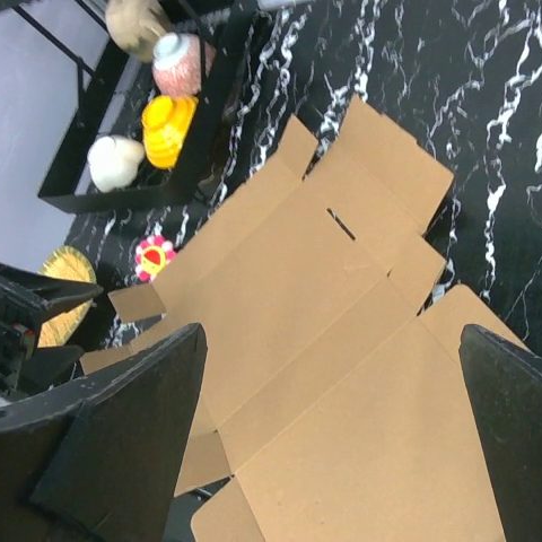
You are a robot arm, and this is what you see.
I need to know whether the box @ (x=335, y=412) is less than 60 cm from the hand's fingertips.
a) No
b) Yes
b
